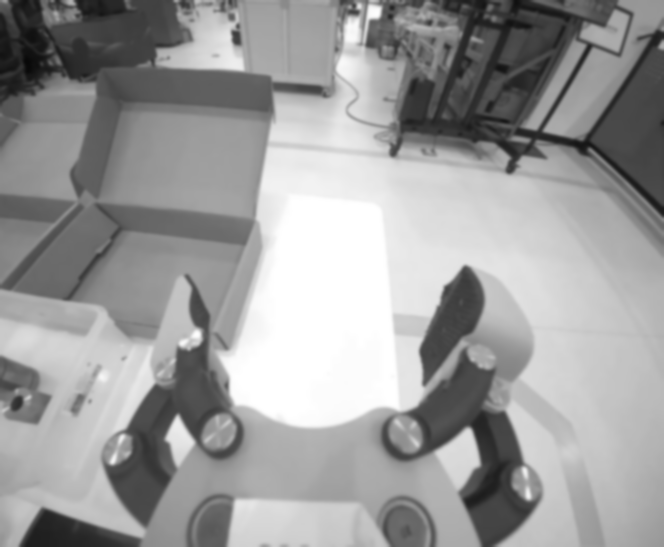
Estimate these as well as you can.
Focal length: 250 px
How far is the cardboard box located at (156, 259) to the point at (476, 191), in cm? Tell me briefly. I'd say 196.5 cm.
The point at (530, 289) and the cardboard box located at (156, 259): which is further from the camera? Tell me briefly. The point at (530, 289) is more distant.
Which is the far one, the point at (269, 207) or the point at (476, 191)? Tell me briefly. The farther one is the point at (476, 191).
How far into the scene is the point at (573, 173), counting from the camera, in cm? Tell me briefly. The point at (573, 173) sits about 203.3 cm away.
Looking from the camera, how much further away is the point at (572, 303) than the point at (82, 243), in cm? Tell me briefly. My estimate is 73.5 cm.
